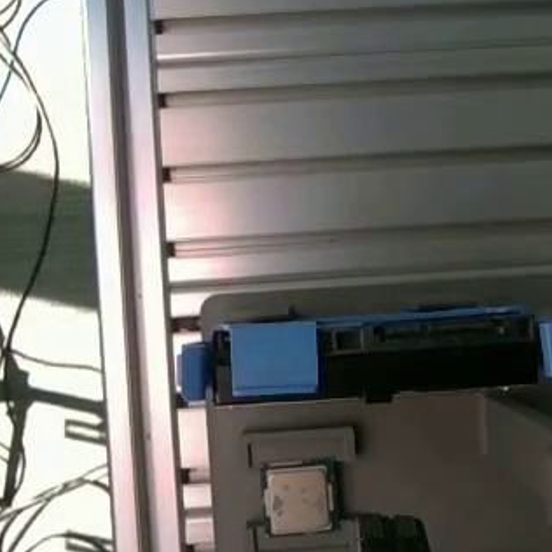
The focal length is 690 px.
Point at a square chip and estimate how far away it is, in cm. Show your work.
Location: (299, 500)
Edge pixels: (295, 463), (302, 534)
Size in pixels = √((302 − 295)² + (534 − 463)²) = 71 px
Real size ≈ 3.6 cm
Distance = focal length × real size ÷ size in pixels = 690 × 3.6 ÷ 71 = 35.0 cm
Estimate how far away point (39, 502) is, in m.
1.187
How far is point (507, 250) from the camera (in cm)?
37.1
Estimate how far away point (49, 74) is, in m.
1.199
